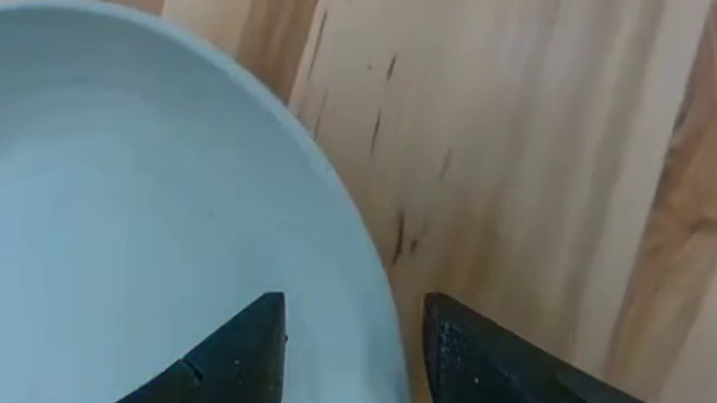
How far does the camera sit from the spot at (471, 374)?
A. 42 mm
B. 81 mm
B
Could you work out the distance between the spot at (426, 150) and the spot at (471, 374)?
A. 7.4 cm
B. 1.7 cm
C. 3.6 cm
A
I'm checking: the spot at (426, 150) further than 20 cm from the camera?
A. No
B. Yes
A
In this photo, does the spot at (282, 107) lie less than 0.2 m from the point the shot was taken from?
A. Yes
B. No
A
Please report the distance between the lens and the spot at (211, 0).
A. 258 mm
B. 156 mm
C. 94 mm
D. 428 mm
B
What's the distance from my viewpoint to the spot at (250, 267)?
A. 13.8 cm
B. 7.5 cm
A
